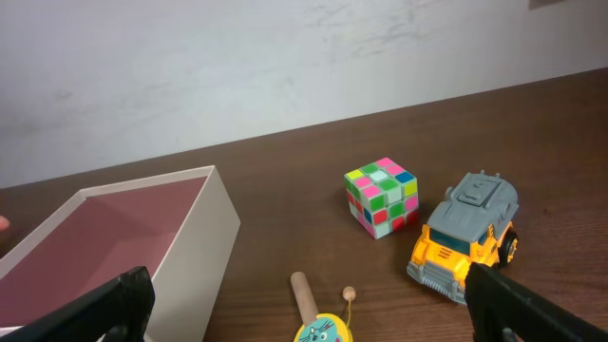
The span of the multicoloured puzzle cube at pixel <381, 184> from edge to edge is 8.0cm.
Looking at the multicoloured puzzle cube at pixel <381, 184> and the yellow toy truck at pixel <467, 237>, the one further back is the multicoloured puzzle cube.
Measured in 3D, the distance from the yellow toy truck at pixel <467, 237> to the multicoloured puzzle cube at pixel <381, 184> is 10.4cm.
